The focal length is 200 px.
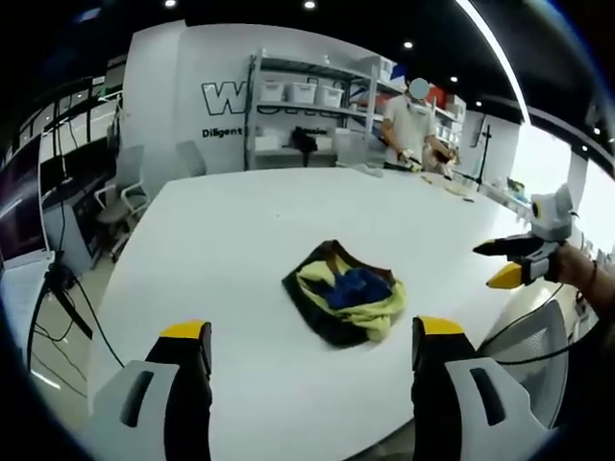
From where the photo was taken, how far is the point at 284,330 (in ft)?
0.93

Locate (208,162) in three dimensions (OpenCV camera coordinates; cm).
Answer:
(-135.3, -87.4, 229.6)

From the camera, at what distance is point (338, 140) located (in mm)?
2315

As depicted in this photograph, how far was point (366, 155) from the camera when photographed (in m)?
2.53

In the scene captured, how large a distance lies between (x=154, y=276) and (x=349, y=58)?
355.9 centimetres

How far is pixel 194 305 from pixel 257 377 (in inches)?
6.69

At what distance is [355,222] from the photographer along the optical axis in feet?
2.04

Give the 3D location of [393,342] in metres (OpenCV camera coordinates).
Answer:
(0.128, 0.177, 0.269)

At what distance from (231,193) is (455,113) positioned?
498.3cm

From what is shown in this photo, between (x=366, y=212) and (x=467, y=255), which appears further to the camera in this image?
(x=366, y=212)

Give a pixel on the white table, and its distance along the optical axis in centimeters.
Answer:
(221, 250), 44.2 centimeters

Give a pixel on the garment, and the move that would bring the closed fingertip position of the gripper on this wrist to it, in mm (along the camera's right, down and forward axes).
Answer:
[343,305], offset (48, 61, 160)

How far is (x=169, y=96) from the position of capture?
1.56m

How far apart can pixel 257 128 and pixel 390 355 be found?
8.032 ft

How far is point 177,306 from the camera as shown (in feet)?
0.93

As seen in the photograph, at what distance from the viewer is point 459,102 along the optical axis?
3.21 meters

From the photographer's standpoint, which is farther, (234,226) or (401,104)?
(401,104)

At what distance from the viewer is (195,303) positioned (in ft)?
0.98

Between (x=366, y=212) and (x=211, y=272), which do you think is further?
(x=366, y=212)
